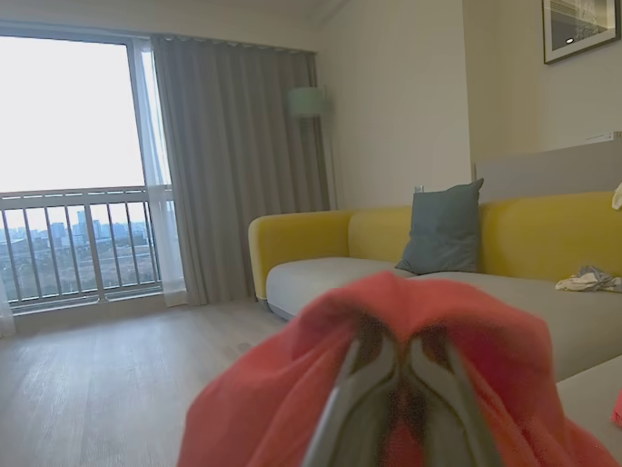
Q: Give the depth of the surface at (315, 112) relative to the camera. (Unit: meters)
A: I'd estimate 3.887 m.
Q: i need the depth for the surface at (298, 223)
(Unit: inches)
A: 119.7 in, roughly.
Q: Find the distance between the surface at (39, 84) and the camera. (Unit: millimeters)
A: Its depth is about 3416 mm.
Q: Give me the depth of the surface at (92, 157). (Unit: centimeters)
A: Estimated at 354.8 cm.
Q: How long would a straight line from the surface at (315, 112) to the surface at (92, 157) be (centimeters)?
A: Close to 166.3 cm.
